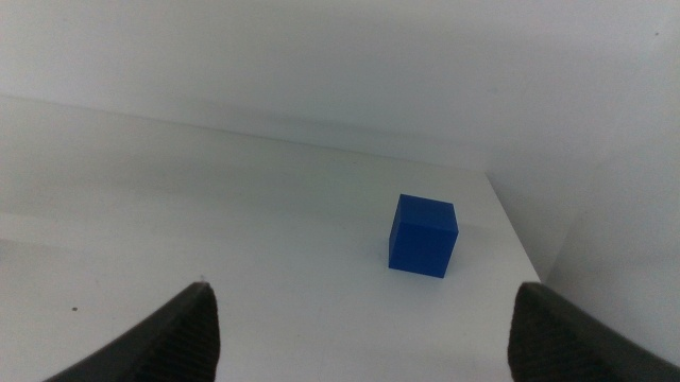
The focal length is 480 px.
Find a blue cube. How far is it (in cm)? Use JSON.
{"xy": [423, 235], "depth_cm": 39.9}
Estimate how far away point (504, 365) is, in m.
0.353
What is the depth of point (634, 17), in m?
0.559
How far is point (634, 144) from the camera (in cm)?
58.0
